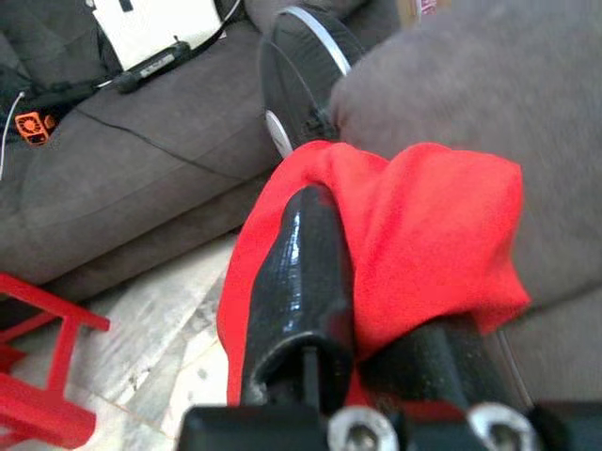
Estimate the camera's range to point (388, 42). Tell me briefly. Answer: From the viewpoint of this photo, point (388, 42) is 33.5 centimetres away.
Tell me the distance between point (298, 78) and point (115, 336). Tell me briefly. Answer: The 3D distance between point (298, 78) and point (115, 336) comes to 84.6 centimetres.
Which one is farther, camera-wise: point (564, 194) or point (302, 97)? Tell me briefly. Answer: When point (564, 194) and point (302, 97) are compared by camera distance, the farther is point (302, 97).
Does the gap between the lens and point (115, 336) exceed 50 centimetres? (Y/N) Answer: Y
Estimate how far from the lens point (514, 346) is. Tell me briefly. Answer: Point (514, 346) appears at a camera distance of 28.8 centimetres.
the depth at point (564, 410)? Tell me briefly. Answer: In this image, the depth of point (564, 410) is roughly 5.4 centimetres.
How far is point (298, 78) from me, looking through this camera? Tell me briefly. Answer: In camera coordinates, point (298, 78) has a depth of 53.2 centimetres.
